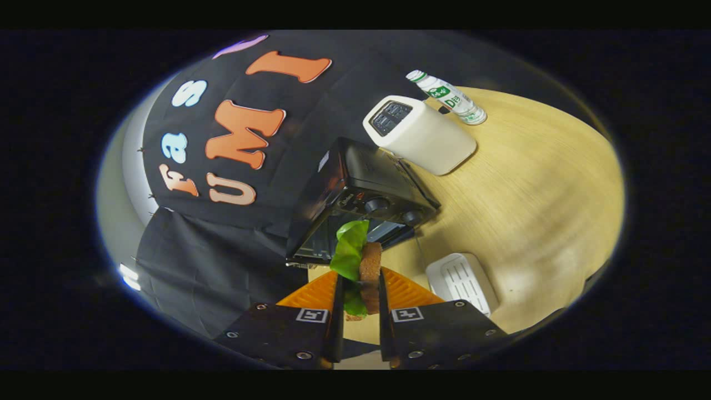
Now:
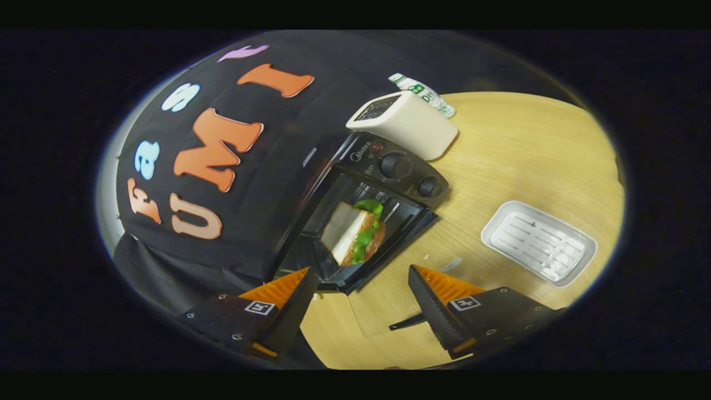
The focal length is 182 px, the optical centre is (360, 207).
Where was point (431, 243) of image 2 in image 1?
[406, 254]
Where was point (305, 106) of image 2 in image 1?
[327, 90]
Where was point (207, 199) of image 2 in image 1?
[239, 175]
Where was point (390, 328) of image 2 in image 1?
hidden
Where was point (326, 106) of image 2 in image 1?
[349, 89]
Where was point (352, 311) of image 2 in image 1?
hidden
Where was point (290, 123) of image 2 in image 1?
[313, 106]
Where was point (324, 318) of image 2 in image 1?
hidden
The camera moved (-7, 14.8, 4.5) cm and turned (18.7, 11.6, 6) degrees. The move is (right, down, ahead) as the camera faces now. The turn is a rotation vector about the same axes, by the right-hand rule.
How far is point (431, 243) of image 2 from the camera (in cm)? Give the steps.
In image 1: (406, 254)
Lens distortion: too large to triangulate
Estimated depth ≈ 27.0 cm
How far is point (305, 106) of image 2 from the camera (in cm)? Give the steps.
In image 1: (327, 90)
Lens distortion: too large to triangulate
Estimated depth ≈ 54.6 cm
